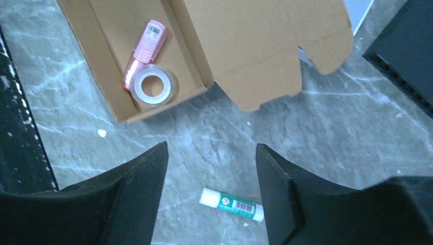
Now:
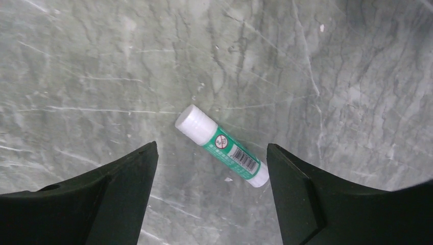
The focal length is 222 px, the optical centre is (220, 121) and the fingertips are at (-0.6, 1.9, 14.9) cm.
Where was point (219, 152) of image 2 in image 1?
[227, 207]
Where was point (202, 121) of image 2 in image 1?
[211, 194]
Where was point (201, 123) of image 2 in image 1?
[211, 195]
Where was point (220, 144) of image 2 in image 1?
[225, 202]
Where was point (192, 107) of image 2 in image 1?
[203, 189]
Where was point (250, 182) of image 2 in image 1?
[255, 219]
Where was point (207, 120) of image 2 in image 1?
[214, 192]
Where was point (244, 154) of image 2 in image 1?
[242, 203]
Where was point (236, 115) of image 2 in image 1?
[230, 183]
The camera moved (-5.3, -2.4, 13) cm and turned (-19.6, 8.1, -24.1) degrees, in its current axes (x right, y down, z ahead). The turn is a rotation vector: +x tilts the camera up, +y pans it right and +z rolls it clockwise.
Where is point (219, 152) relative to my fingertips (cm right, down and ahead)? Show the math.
Match in image 1: (227, 207)
Lens distortion: small
Without the rotation = (227, 207) rotated by (19.6, -8.1, 24.1) degrees = (178, 119)
Parallax in x = 178 - 219 = -41 px
Pixels from centre = 178 - 220 = -42 px
Depth = (focal length * move right - pixels from centre * move ahead) / parallax = (222 * (-5.3) - (-42) * 13) / (-41) = (-1176.6 - (-546)) / (-41) = -630.6 / (-41) = 15.4 cm
Right of the camera = (x - centre x) * depth / focal length = (219 - 220) * 15.4 / 222 = -0.1 cm
Down from the camera = (y - centre y) * depth / focal length = (152 - 121) * 15.4 / 222 = 2.2 cm
Offset = (right, down, depth) - fingertips = (-0.1, 2.2, 15.4) - (-0.6, 1.9, 14.9) = (0.5, 0.3, 0.5) cm
If I closed now, would that point be between the fingertips? yes
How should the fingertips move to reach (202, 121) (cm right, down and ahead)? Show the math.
Match in image 1: (211, 194)
Lens distortion: small
Without the rotation = (211, 194) rotated by (19.6, -8.1, 24.1) degrees = (168, 102)
Parallax in x = 168 - 202 = -34 px
Pixels from centre = 168 - 220 = -52 px
Depth = (focal length * move right - pixels from centre * move ahead) / parallax = (222 * (-5.3) - (-52) * 13) / (-34) = (-1176.6 - (-676)) / (-34) = -500.6 / (-34) = 14.7 cm
Right of the camera = (x - centre x) * depth / focal length = (202 - 220) * 14.7 / 222 = -1.2 cm
Down from the camera = (y - centre y) * depth / focal length = (121 - 121) * 14.7 / 222 = 0.0 cm
Offset = (right, down, depth) - fingertips = (-1.2, 0.0, 14.7) - (-0.6, 1.9, 14.9) = (-0.6, -1.9, -0.2) cm
If I closed now, would that point be between the fingertips? maybe
